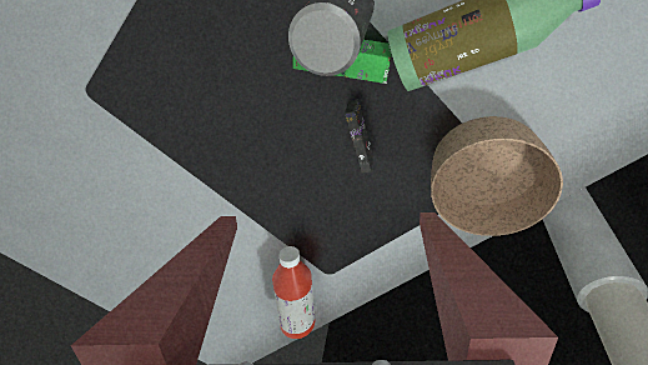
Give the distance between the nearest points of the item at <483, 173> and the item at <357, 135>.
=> ~7.1 cm
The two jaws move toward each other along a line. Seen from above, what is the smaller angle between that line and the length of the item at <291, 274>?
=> ~89°
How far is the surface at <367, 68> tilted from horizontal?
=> ~0°
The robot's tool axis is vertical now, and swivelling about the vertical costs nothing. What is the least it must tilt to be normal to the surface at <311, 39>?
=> ~0°
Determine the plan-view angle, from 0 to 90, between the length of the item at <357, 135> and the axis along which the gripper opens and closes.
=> ~76°
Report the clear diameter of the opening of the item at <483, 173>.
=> ~13.3 cm
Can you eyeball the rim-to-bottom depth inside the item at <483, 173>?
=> ~4.9 cm
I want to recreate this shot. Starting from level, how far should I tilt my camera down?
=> ~50°
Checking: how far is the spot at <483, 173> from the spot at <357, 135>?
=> ~16.7 cm
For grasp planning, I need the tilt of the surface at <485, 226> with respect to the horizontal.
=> ~88°
